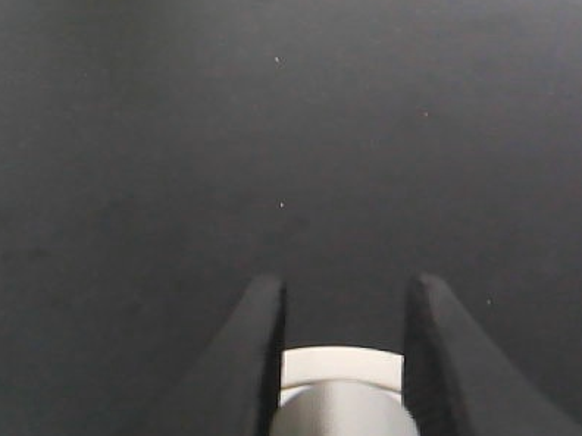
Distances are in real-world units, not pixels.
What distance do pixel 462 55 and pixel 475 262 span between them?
9.20 inches

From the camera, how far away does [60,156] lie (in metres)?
0.381

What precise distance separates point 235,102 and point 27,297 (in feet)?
0.598

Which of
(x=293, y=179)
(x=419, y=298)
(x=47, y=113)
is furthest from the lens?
(x=47, y=113)

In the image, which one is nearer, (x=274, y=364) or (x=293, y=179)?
(x=274, y=364)

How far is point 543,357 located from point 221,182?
17.2 cm

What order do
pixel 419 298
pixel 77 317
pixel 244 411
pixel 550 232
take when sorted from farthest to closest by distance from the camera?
pixel 550 232
pixel 77 317
pixel 419 298
pixel 244 411

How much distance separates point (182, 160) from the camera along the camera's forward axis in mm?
379

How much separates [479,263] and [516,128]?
0.133 metres

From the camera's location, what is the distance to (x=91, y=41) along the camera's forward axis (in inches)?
19.63

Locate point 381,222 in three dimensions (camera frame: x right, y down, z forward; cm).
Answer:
(4.2, 0.2, 33.8)

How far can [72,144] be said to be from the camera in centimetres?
39.0

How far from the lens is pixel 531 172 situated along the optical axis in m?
0.377

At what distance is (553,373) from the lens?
0.872ft

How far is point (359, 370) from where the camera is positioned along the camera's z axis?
8.34 inches

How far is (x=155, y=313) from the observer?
0.948ft

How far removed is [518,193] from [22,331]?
0.232 m

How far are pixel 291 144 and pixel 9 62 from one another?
201 mm

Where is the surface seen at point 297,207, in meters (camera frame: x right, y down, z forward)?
(0.003, -0.005, 0.347)

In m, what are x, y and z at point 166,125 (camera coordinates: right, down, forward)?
(-0.069, -0.052, 0.408)

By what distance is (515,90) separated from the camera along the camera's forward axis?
0.456m

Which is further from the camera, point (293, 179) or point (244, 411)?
point (293, 179)

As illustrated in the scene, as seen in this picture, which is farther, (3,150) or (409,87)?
(409,87)
